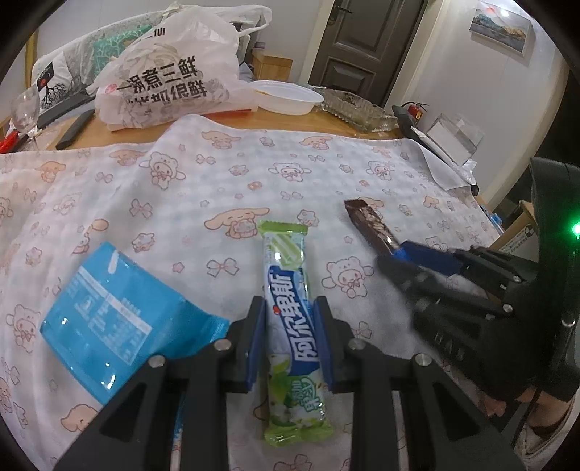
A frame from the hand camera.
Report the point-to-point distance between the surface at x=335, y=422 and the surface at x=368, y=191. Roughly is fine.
Just about 22cm.
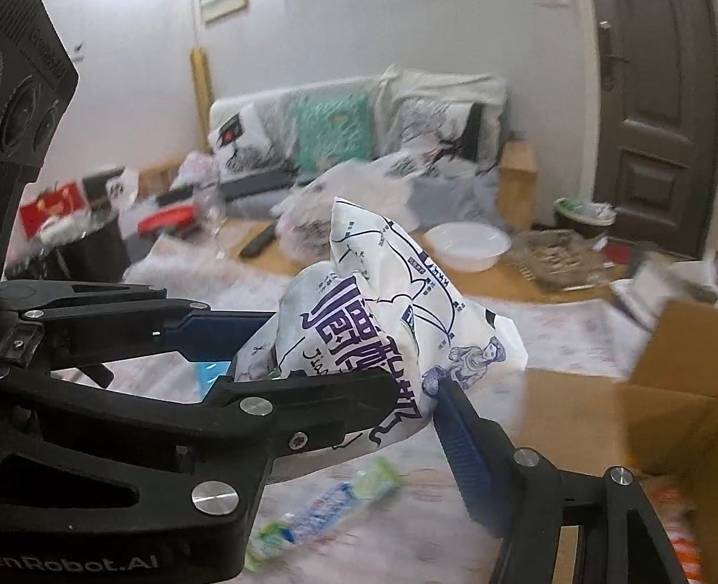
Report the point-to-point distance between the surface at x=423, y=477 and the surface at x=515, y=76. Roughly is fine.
Just about 170cm.
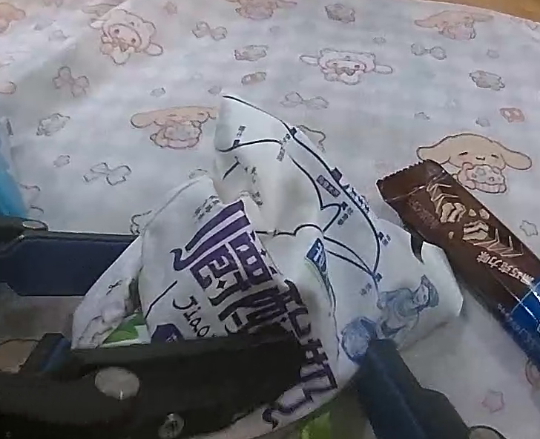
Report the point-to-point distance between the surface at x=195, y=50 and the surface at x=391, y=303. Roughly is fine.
Just about 19cm.
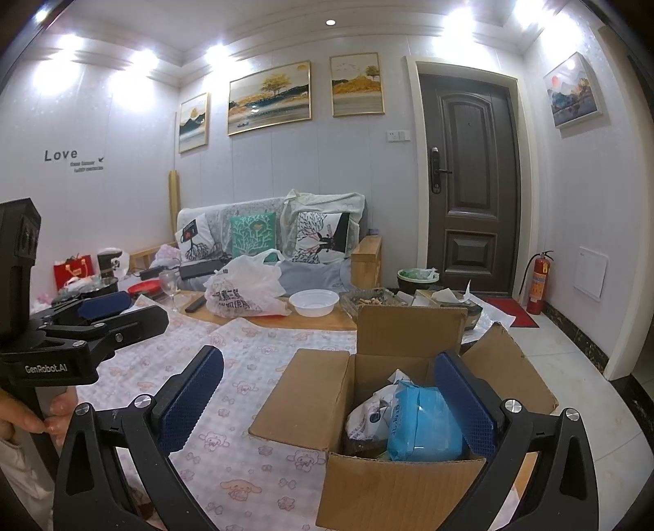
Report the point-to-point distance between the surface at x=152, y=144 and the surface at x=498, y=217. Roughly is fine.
Just about 321cm.
